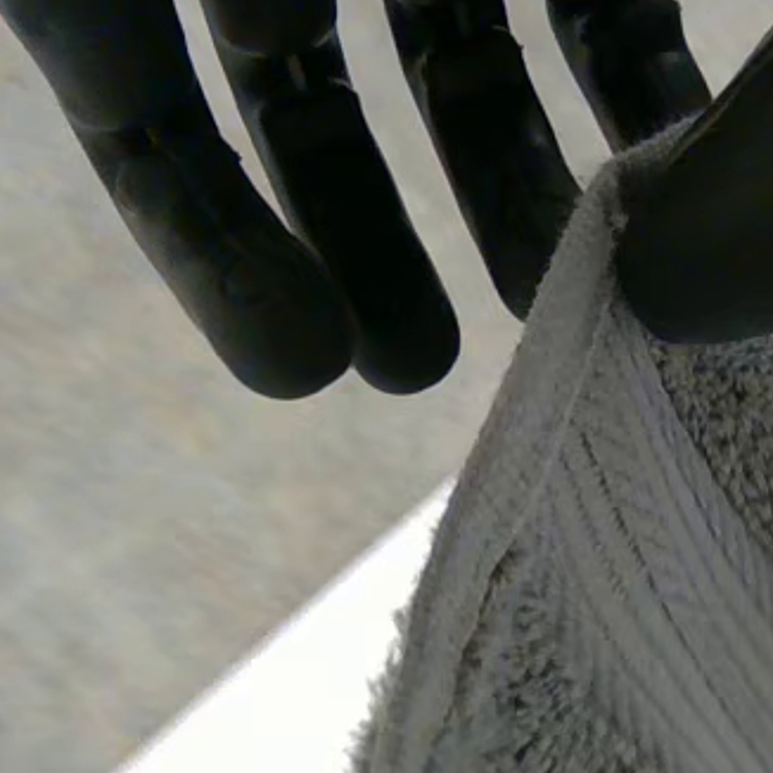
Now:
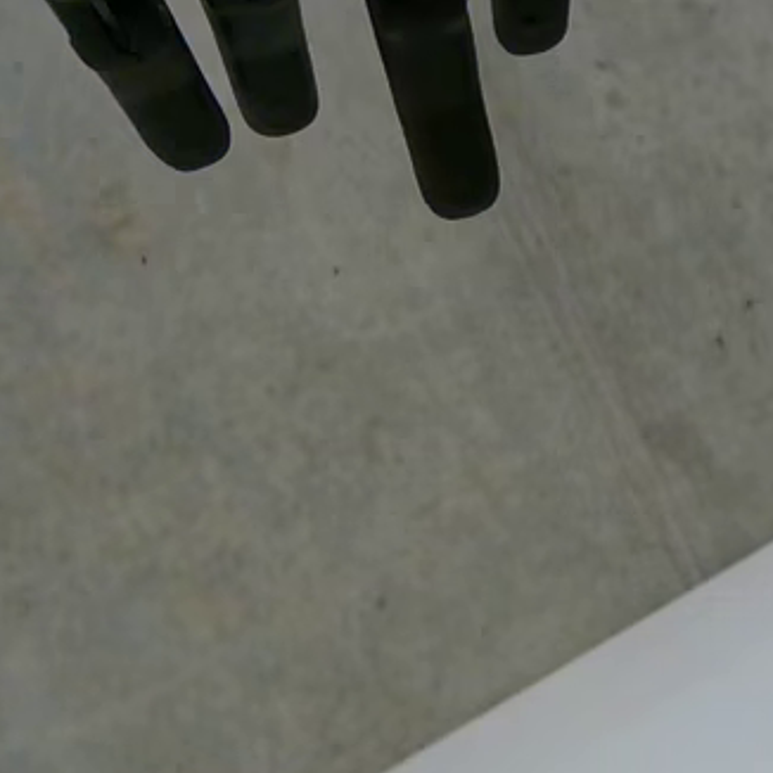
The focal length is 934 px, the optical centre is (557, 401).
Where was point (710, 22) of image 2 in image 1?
out of view
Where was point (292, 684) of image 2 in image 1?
[284, 478]
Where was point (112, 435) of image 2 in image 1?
[44, 276]
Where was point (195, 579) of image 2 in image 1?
[168, 401]
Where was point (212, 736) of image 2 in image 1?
[222, 537]
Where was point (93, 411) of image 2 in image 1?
[16, 256]
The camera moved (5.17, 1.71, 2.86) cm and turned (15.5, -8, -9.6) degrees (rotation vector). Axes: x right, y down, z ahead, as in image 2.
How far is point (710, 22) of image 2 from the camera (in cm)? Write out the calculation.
Match in image 1: out of view, so can't triangulate
Estimated depth ≈ 72.7 cm
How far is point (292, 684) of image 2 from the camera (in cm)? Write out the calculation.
Match in image 1: (284, 478)
Lens distortion: small
With the camera's turn undone = (284, 478) rotated by (-15.5, 8, 9.6) degrees = (380, 699)
Disparity in x = 380 - 292 = 88 px
Pixels from centre = 380 - 557 = -177 px
Depth = (focal length · move right - pixels from centre · move ahead) / disparity = (934 · 5.17 - (-177) · 2.86) / 88 = (4828.78 - (-506.22)) / 88 = 5335 / 88 = 60.6 cm
